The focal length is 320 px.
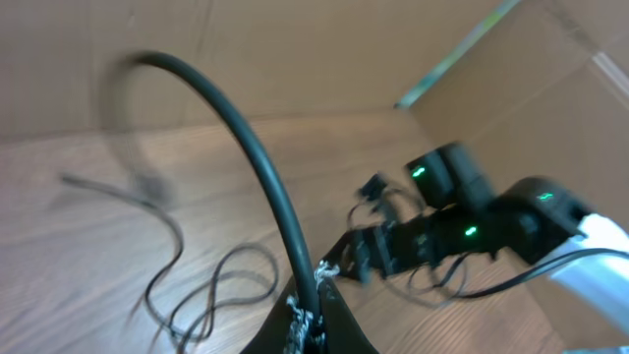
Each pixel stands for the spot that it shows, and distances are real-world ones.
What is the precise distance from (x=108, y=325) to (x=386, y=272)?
1.207 feet

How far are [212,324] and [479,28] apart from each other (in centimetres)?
93.4

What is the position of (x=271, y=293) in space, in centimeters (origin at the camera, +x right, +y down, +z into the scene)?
(-7.4, 19.7, 54.1)

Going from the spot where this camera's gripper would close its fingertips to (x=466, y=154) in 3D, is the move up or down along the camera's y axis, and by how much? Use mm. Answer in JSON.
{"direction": "up", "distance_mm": 60}

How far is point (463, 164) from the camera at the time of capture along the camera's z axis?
346 millimetres

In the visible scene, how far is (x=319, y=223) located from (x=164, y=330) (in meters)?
0.33

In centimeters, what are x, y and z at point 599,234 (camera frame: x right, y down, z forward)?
(25.1, 5.0, 27.9)

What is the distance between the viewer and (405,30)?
2.319ft

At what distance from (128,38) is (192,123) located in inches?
8.79

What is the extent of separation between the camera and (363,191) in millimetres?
440

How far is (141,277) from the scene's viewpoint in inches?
18.14

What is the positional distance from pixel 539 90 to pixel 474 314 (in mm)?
565

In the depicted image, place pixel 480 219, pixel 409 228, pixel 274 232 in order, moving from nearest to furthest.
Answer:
1. pixel 480 219
2. pixel 409 228
3. pixel 274 232

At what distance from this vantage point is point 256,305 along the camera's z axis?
1.700 ft

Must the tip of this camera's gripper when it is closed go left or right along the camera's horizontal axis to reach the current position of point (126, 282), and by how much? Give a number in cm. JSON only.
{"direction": "left", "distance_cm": 26.8}

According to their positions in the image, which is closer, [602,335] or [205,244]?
[205,244]

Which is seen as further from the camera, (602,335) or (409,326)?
(602,335)

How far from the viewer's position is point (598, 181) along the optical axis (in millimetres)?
724

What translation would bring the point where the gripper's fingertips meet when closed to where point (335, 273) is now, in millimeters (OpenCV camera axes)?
(27, 89, 312)

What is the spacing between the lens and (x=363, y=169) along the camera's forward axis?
815 mm

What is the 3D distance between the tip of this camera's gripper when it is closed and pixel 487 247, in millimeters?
288

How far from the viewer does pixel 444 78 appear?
3.153ft

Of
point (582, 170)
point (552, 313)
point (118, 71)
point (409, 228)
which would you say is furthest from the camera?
point (552, 313)

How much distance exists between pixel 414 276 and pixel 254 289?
1.225ft

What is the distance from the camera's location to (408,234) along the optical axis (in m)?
0.38

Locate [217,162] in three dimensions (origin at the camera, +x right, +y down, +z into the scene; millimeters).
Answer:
(-191, -29, 622)

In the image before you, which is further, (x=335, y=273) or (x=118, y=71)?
(x=118, y=71)
